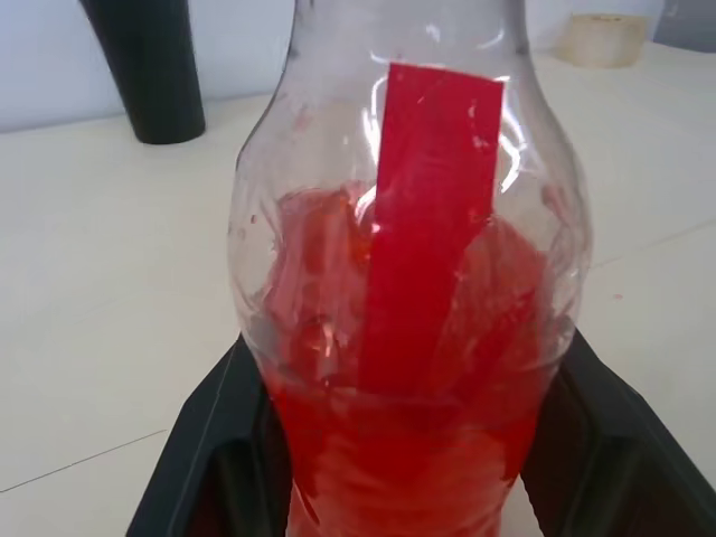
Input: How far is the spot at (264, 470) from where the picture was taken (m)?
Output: Somewhere near 0.063m.
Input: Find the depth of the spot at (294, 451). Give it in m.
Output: Around 0.068m.
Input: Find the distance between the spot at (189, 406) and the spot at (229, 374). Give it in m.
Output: 0.007m
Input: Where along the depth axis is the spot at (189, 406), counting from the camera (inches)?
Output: The camera is 2.6in from the spot at (189, 406).
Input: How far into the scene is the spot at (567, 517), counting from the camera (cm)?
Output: 6.6cm, roughly.
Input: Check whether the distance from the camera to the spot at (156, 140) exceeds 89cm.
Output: No
